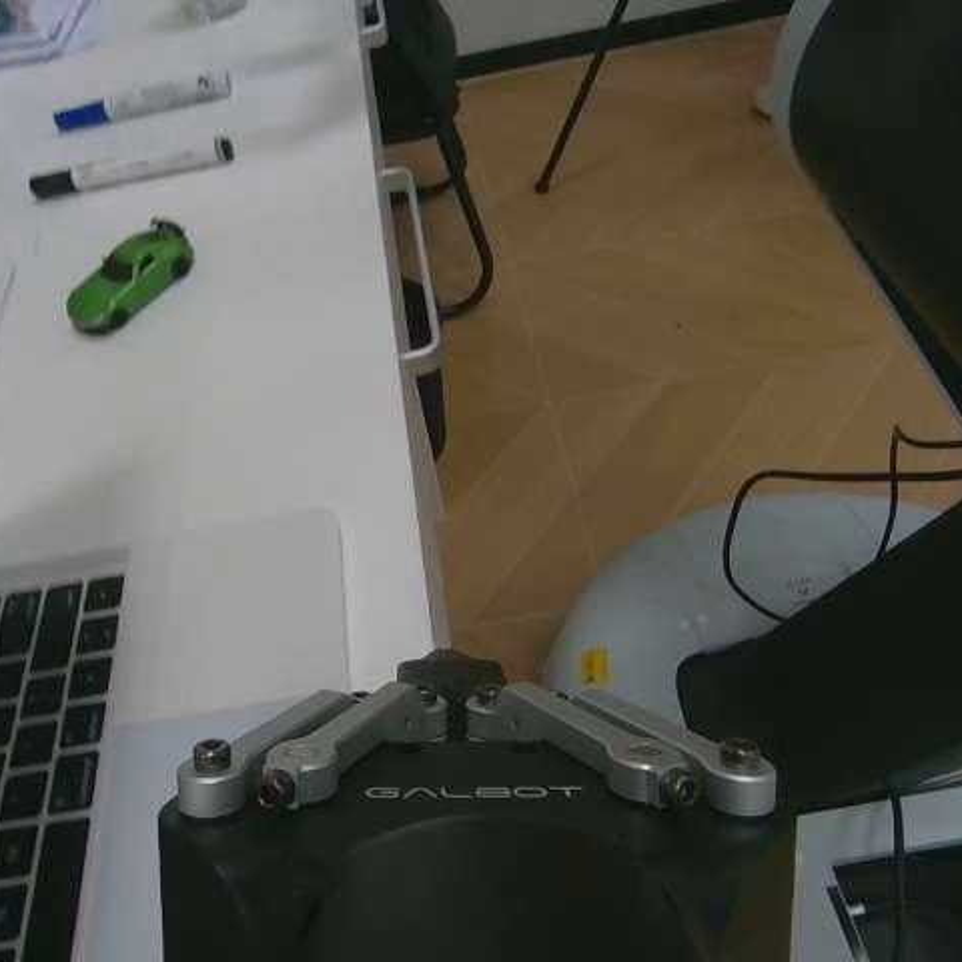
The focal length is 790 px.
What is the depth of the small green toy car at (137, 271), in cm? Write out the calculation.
True size ~ 8.2 cm
Edges: (72, 324), (183, 234)
Size in the image = sqrt((183 - 72)**2 + (324 - 234)**2) = 143 px
Distance from the camera = focal length * true size / size in the image = 790 * 8.2 / 143 = 45.3 cm
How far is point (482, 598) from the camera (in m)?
1.035
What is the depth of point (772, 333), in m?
1.224
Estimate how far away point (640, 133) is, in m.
1.606
